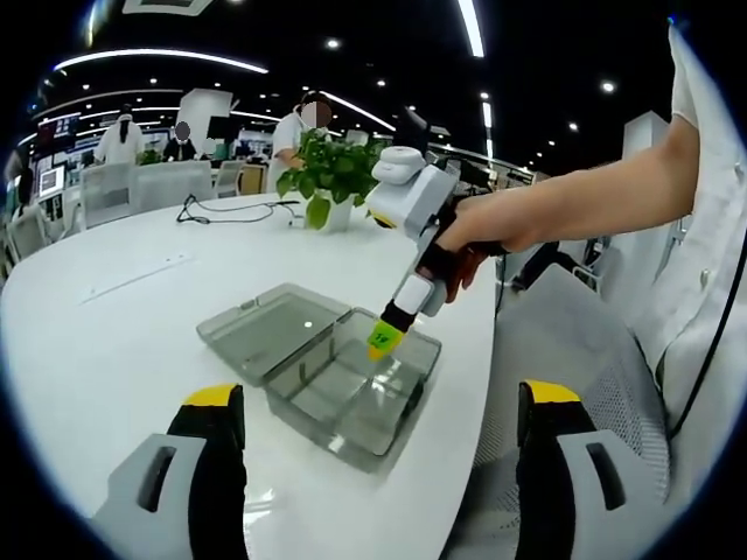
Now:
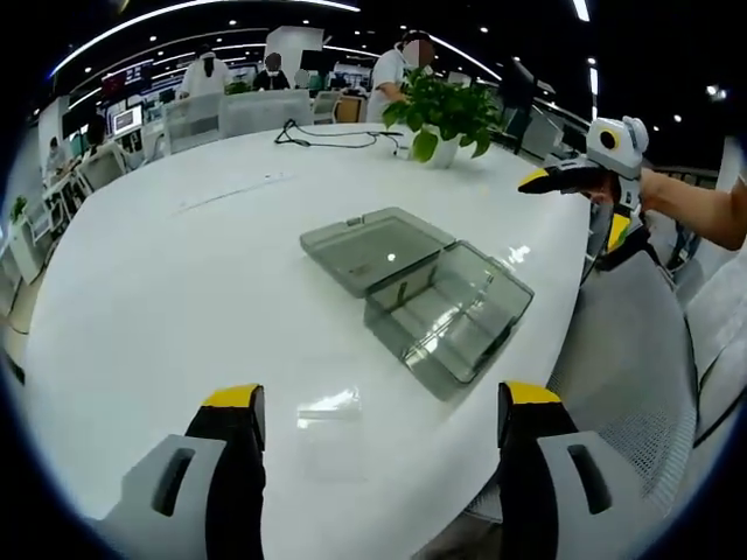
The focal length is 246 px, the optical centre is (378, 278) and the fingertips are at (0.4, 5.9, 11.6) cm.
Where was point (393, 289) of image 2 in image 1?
[293, 372]
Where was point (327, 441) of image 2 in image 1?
[264, 537]
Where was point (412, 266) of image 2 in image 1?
[307, 345]
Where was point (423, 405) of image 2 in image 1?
[349, 482]
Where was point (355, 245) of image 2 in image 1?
[252, 330]
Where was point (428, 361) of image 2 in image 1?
[344, 437]
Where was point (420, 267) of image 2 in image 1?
[316, 344]
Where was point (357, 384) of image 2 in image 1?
[274, 477]
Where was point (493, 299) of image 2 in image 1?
[400, 359]
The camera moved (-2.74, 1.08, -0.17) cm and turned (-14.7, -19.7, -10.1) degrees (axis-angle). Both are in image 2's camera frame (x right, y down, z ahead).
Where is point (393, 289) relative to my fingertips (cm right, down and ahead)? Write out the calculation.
Match in image 1: (293, 372)
Lens distortion: too large to triangulate
Depth by eye ≈ 24.2 cm
Right of the camera = (x − centre x) × depth / focal length = (393 − 378) × 24.2 / 246 = 1.5 cm
Down from the camera = (y − centre y) × depth / focal length = (289 − 278) × 24.2 / 246 = 1.1 cm
From the fingertips = (right, down, depth) − fingertips = (1.5, 1.1, 24.2) − (0.4, 5.9, 11.6) = (1.1, -4.8, 12.6) cm
Between the fingers? no
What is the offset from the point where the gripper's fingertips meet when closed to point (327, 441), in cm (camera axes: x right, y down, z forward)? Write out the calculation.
Match in image 1: (264, 537)
Lens distortion: too large to triangulate
Depth by eye ≈ 15.2 cm
Right of the camera ≈ -3.9 cm
Down from the camera ≈ 12.2 cm
From the fingertips = (right, down, depth) − fingertips = (-3.9, 12.2, 15.2) − (0.4, 5.9, 11.6) = (-4.3, 6.3, 3.6) cm
Between the fingers? no
